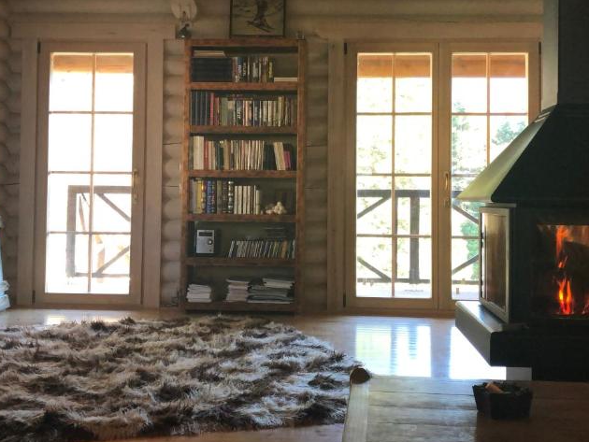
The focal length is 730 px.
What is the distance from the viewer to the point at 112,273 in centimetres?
619

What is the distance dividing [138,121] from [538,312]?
13.2 ft

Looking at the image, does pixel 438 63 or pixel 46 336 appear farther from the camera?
pixel 438 63

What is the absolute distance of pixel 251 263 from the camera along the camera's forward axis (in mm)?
5754

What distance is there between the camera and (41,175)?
20.2 ft

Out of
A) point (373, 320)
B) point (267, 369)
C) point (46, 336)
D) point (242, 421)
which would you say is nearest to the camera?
point (242, 421)

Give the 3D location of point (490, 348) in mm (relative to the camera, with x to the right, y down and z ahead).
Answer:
(799, 516, 2982)

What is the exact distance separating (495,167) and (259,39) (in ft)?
9.32

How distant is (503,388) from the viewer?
5.85 feet

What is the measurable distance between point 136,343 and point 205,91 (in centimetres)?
233

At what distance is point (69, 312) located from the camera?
5834 millimetres

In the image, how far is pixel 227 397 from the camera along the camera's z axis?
3272mm

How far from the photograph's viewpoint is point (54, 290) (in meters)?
6.20

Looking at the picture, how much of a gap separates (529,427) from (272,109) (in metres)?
4.42

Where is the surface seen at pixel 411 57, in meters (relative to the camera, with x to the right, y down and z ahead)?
(0.98, -1.37, 5.99)

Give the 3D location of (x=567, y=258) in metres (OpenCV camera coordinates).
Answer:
(1.17, 0.16, 3.09)

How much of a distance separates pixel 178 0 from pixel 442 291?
323 cm

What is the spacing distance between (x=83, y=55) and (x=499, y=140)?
3.58m

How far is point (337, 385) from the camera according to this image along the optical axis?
353 centimetres

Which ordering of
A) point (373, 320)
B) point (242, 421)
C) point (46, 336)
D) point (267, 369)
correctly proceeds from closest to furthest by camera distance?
point (242, 421) → point (267, 369) → point (46, 336) → point (373, 320)

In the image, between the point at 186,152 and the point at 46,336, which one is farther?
the point at 186,152

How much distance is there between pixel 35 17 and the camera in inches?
241
